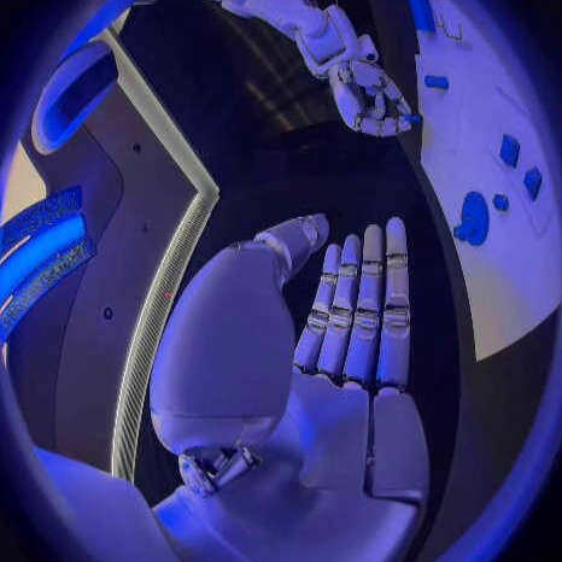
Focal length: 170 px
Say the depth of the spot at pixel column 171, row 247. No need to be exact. 134 centimetres
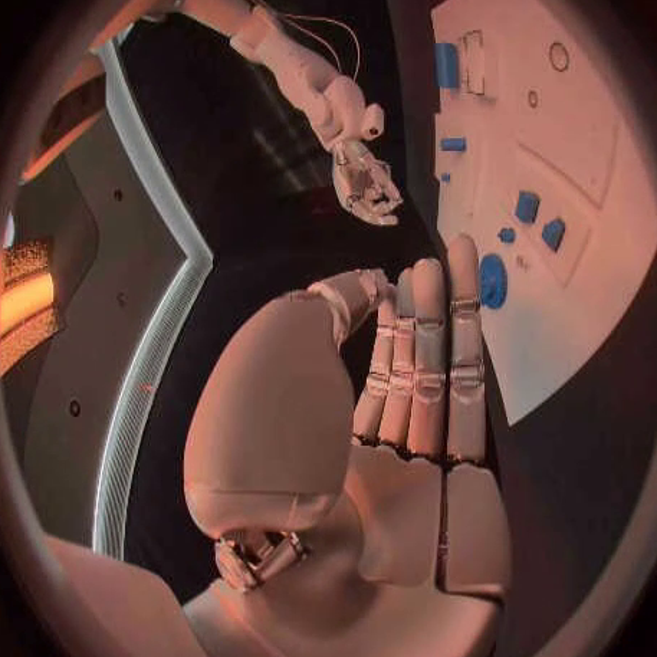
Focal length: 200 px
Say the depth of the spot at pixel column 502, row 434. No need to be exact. 20 centimetres
